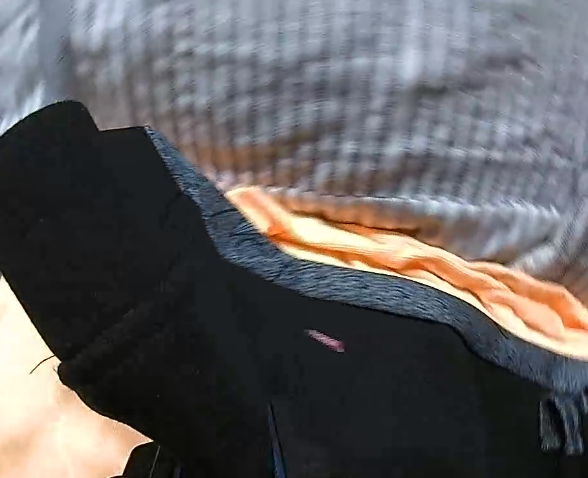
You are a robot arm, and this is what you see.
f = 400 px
**Not the pixel distance, the real one: how far is the peach sheet at (0, 437) from the grey striped blanket at (292, 30), in millimeters? Roughly is fine. Leave out the unit.**
278

**By how much does the camera's distance to the grey striped blanket at (292, 30) exceed its distance to the peach sheet at (0, 437), in millimeters? Roughly is fine. Leave out the unit.**
61

**Depth reading at the surface at (351, 143), in millimeters? Roughly is fine. Leave out the unit.**
242

**What's the distance to the surface at (347, 117) from the camera position, in millimeters? Roughly is fine. Leave out the unit.**
233

**Can you tell if the surface at (255, 138) is more than 100 millimeters away from the camera?**
yes

**Along the camera's depth axis, how much farther is the surface at (353, 106) than the surface at (313, 477), in millimeters? Roughly is fine. Leave out the unit.**
153

